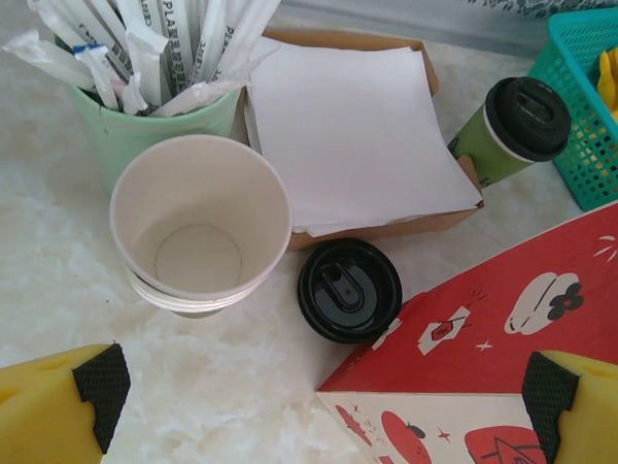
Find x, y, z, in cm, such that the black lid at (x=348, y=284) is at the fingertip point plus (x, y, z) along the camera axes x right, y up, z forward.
2.2, -2.3, 26.7
